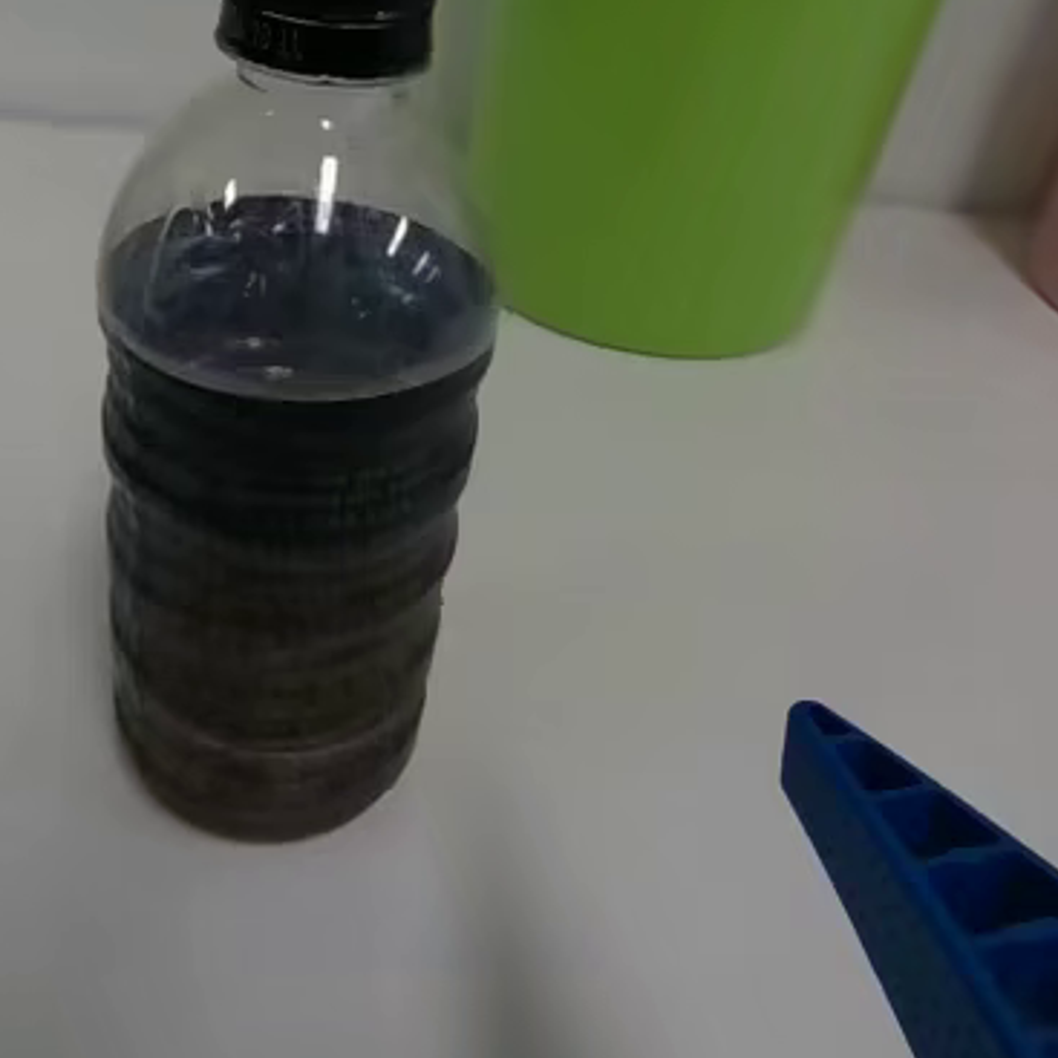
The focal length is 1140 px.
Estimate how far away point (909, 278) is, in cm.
48.8
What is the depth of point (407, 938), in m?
0.215
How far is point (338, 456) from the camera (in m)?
0.177
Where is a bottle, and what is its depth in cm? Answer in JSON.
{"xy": [301, 341], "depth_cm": 16.8}
